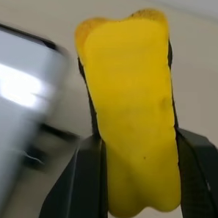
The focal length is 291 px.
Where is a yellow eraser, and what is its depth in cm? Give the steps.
Location: (132, 125)
Endpoints: (119, 20), (150, 206)
Size in the image = √((150 - 119)² + (206 - 20)²) = 189 px
Real size ≈ 6.0 cm
Distance = focal length · real size / size in the image = 291 · 6.0 / 189 = 9.2 cm
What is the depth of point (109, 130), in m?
0.091
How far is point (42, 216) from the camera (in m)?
0.064
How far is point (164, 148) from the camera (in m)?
0.091
